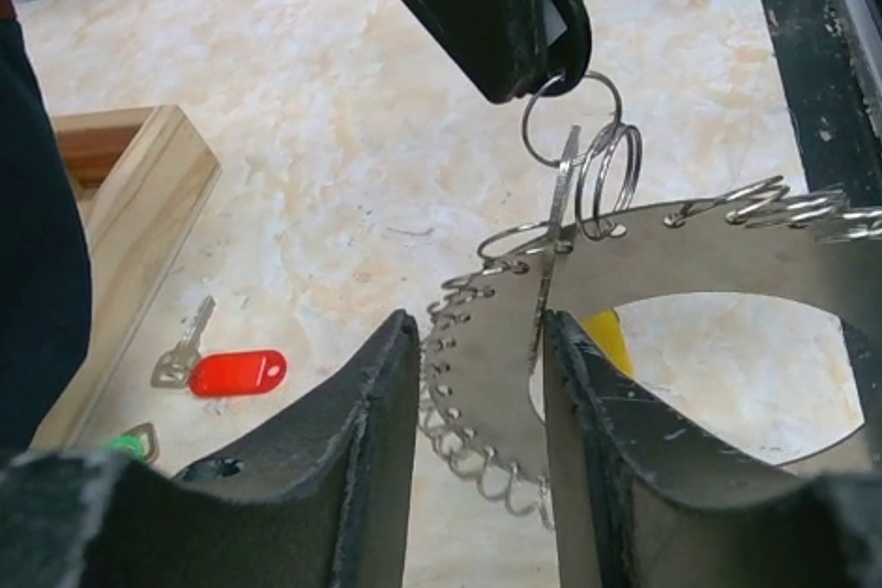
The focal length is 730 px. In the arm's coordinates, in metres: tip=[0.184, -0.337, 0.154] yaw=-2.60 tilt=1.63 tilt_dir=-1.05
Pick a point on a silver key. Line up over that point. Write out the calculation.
Silver key: at (171, 375)
Going straight down, the gripper lands at: (614, 567)
Gap right in the picture: about -0.197 m
Gap up in the picture: about 0.102 m
Picture right, in the arm's axes = (cos(yaw), sin(yaw)) = (cos(-2.60), sin(-2.60)) = (-0.857, -0.516)
Picture up, in the arm's axes = (-sin(yaw), cos(yaw)) = (0.516, -0.857)
Move = gap right * picture right + gap up * picture up = -0.197 * (-0.857, -0.516) + 0.102 * (0.516, -0.857) = (0.221, 0.014) m
New position = tip + move = (0.184, -0.337) + (0.221, 0.014) = (0.405, -0.323) m
Distance to move = sqrt(0.221^2 + 0.014^2) = 0.221 m
Already lined up (within 0.02 m)? 0.221 >= 0.02, so no
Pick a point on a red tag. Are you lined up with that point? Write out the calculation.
Red tag: at (240, 371)
Going straight down, the gripper lands at: (614, 567)
Gap right in the picture: about -0.158 m
Gap up in the picture: about 0.098 m
Picture right, in the arm's axes = (cos(yaw), sin(yaw)) = (cos(-2.60), sin(-2.60)) = (-0.857, -0.516)
Picture up, in the arm's axes = (-sin(yaw), cos(yaw)) = (0.516, -0.857)
Move = gap right * picture right + gap up * picture up = -0.158 * (-0.857, -0.516) + 0.098 * (0.516, -0.857) = (0.186, -0.002) m
New position = tip + move = (0.184, -0.337) + (0.186, -0.002) = (0.370, -0.339) m
Distance to move = sqrt(0.186^2 + (-0.002)^2) = 0.186 m
Lined up (within 0.02 m)? 0.186 >= 0.02, so no
